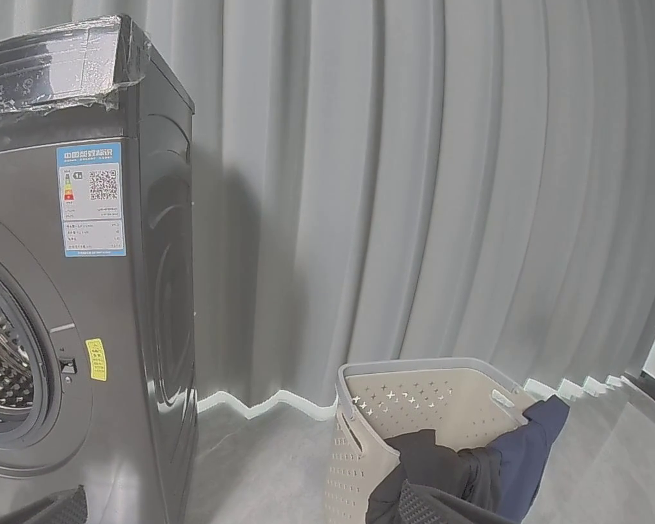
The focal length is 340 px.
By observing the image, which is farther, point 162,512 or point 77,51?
point 162,512

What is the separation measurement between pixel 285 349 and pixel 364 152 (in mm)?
620

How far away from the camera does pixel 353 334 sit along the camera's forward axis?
3.503ft

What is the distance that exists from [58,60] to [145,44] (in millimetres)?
87

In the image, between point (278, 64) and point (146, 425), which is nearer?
point (146, 425)

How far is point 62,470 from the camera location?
321 mm

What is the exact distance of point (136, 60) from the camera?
266 millimetres

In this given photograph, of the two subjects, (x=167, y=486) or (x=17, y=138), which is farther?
(x=167, y=486)

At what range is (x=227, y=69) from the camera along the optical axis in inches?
31.58

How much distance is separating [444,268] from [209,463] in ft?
2.918

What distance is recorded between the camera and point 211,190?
0.828 meters

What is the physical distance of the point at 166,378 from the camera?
420mm

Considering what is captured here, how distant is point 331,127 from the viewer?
0.880 metres

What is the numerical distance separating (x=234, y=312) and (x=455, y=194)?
0.738 m

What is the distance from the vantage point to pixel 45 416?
30.2 cm

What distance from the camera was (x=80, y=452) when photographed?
12.67 inches

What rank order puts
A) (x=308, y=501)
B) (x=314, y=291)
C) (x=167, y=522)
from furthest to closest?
(x=314, y=291)
(x=308, y=501)
(x=167, y=522)

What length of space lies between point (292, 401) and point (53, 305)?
2.919 ft

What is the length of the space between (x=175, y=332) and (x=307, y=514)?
1.732ft

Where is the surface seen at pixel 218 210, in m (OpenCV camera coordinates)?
(-0.282, -0.144, 0.861)

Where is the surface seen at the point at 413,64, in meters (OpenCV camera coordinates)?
(0.249, -0.528, 0.867)

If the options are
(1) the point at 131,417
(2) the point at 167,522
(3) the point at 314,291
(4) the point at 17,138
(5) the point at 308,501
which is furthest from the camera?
(3) the point at 314,291

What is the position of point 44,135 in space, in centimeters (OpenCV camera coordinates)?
(-25.7, -13.7, 24.0)
